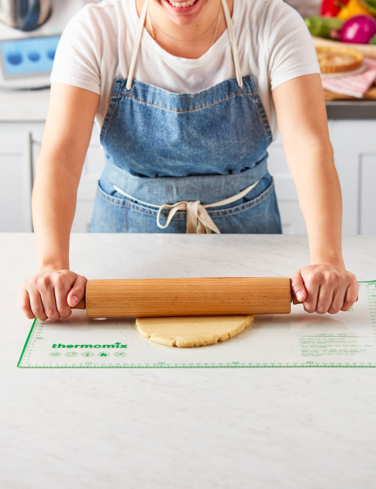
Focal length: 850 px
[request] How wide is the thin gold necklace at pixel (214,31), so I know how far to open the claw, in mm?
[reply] Best guess: 123 millimetres.
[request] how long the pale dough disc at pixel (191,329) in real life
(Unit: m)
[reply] It measures roughly 0.157 metres.
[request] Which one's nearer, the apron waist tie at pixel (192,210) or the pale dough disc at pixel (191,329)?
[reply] Should be the pale dough disc.
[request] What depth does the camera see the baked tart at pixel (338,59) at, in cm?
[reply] The baked tart at pixel (338,59) sits about 234.6 centimetres away.
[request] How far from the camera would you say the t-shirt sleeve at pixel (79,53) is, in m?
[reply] 1.468 metres from the camera.
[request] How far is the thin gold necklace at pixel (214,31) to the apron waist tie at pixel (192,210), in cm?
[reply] Straight line: 33.2 centimetres.
